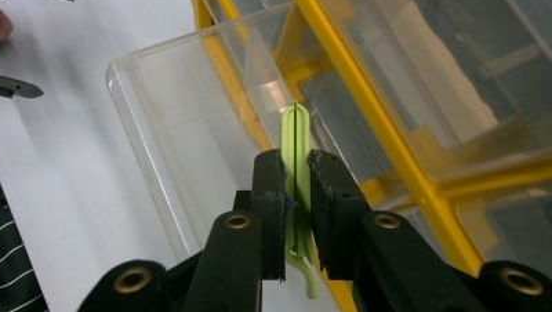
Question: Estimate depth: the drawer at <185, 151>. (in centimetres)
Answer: 33.3 centimetres

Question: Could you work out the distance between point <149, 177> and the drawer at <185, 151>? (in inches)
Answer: 8.0 inches

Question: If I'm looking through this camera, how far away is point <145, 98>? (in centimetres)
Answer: 16.2 centimetres

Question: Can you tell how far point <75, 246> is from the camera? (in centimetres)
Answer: 28.8 centimetres

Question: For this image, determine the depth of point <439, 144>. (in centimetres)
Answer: 12.0 centimetres

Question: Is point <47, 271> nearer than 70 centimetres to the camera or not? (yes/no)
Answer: Yes

